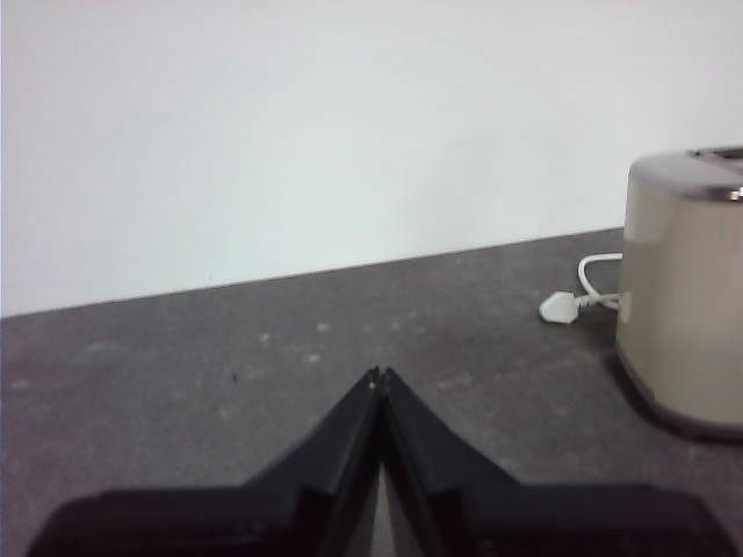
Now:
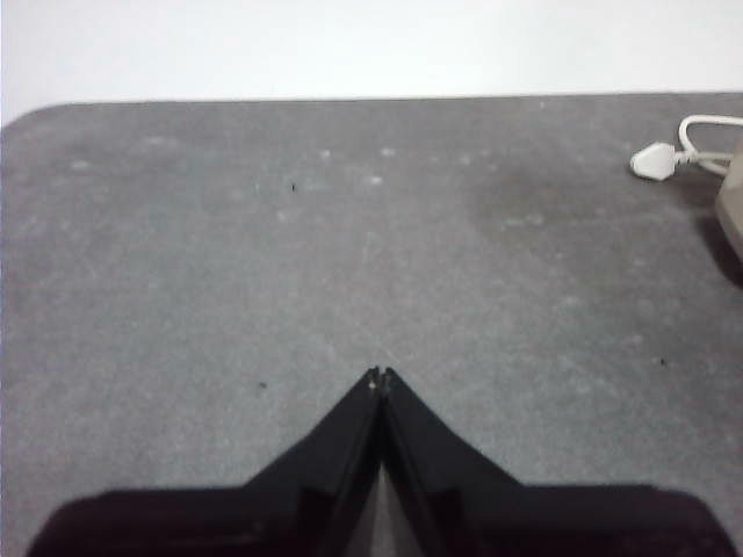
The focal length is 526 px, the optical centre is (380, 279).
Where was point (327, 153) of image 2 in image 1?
[266, 336]
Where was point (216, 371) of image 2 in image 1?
out of view
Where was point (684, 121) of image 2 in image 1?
[581, 262]
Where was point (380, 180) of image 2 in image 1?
[318, 358]
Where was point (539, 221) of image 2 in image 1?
[467, 380]
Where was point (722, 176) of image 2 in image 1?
[616, 311]
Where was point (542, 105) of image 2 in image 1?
[458, 260]
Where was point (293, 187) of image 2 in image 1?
[234, 378]
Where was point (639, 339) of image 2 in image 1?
hidden
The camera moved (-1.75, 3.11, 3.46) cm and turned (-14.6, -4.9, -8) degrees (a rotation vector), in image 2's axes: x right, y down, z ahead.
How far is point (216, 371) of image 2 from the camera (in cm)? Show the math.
Same point in image 1: out of view, so can't triangulate
Depth by eye ≈ 28.4 cm
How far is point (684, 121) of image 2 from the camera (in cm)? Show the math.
Same point in image 1: (581, 262)
Lens distortion: small
Without the rotation = (581, 262) rotated by (14.6, 4.9, 8) degrees = (653, 155)
Parallax in y = 155 - 121 = 34 px
Pixels from centre = 155 - 279 = -124 px
Depth = (focal length * move down - pixels from centre * move ahead) / parallax = (526 * 3.11 - (-124) * 3.46) / 34 = (1635.86 - (-429.04)) / 34 = 2064.9 / 34 = 60.7 cm
